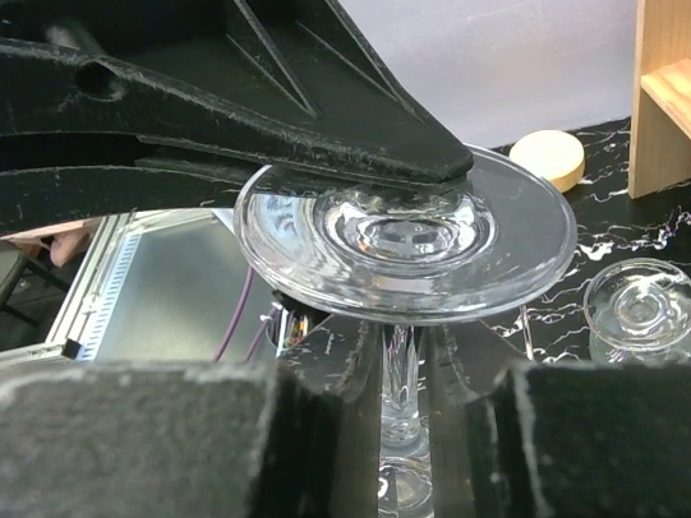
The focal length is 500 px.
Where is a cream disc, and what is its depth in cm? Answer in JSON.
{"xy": [549, 158], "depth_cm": 73.8}
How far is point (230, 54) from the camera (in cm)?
12.5
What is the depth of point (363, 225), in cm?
10.3
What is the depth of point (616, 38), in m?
0.739
